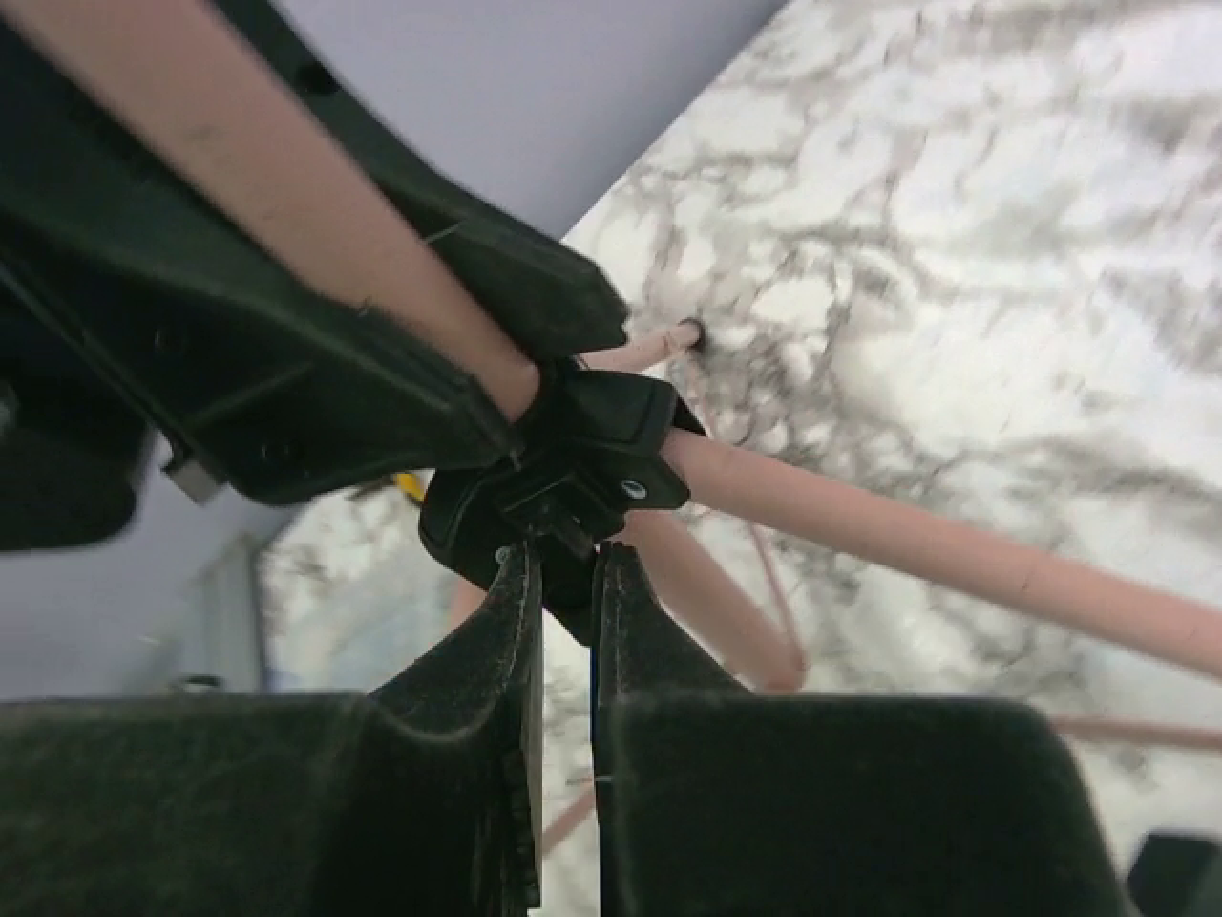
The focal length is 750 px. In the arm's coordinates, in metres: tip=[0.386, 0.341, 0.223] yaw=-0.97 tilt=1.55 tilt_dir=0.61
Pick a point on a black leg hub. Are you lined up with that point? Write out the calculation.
Black leg hub: pixel (573, 478)
Going straight down, the gripper lands at: (587, 562)
Error right in the picture ≈ 0.007 m
Error up in the picture ≈ 0.009 m
Picture right, in the arm's axes = (cos(yaw), sin(yaw)) = (cos(-0.97), sin(-0.97)) = (0.565, -0.825)
Picture up, in the arm's axes = (-sin(yaw), cos(yaw)) = (0.825, 0.565)
Move = error right · picture right + error up · picture up = 0.007 · (0.565, -0.825) + 0.009 · (0.825, 0.565) = (0.011, -0.001) m
Target = tip + move = (0.386, 0.341) + (0.011, -0.001) = (0.397, 0.340) m
Distance to move = √(0.011² + (-0.001)²) = 0.011 m
Lined up (within 0.02 m)? 0.011 < 0.02, so yes
